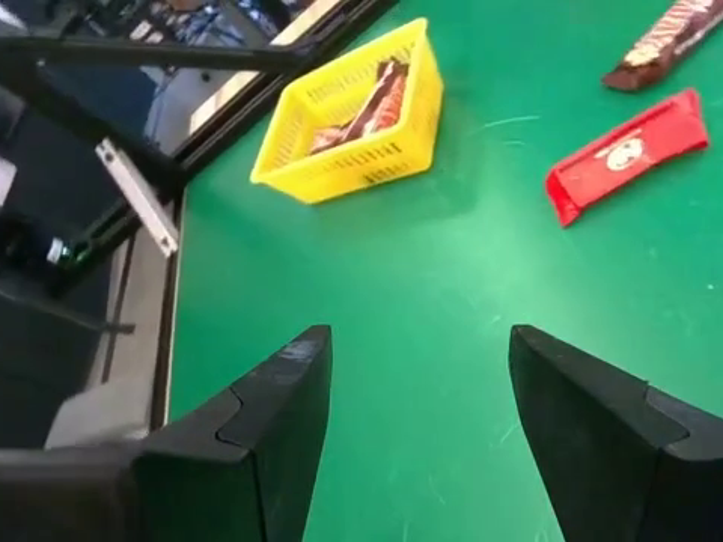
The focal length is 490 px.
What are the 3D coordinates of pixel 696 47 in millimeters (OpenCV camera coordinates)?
(197, -132, 271)

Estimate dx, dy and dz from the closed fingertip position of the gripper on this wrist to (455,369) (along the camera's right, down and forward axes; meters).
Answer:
(0.037, 0.038, 0.164)

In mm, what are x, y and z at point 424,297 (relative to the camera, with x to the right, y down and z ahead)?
(41, 17, 311)

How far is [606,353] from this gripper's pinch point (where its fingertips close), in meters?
0.156

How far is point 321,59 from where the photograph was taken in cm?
55.0

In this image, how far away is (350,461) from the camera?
28.7 cm

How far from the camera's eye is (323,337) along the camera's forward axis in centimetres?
9.6

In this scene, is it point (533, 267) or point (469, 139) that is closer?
point (533, 267)

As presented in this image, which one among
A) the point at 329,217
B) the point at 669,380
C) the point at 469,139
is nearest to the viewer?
the point at 669,380

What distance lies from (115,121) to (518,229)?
48.7 cm

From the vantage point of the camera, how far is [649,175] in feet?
0.829

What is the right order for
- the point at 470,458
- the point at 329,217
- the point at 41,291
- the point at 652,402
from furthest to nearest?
the point at 41,291 → the point at 329,217 → the point at 470,458 → the point at 652,402

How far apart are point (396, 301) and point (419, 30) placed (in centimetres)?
20.6

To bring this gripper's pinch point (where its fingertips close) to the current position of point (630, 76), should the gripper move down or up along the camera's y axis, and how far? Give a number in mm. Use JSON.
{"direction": "up", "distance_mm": 134}

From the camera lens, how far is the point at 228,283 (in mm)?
471

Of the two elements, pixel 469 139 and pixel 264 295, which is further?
pixel 264 295

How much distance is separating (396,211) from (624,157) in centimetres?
16.3

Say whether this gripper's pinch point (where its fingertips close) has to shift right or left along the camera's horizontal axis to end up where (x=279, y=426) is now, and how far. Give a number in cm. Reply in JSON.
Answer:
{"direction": "left", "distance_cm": 2.8}

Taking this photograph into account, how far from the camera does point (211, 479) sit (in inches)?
1.82

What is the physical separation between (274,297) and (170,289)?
0.572ft

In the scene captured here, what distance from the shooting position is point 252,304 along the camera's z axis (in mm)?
429

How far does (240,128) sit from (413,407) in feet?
1.495

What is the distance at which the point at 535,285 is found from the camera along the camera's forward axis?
265 mm

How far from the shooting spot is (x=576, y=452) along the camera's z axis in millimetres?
76

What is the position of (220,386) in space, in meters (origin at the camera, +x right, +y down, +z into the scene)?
(-0.114, 0.094, 0.400)

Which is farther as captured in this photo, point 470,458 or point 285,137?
point 285,137

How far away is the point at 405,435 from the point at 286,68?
0.439m
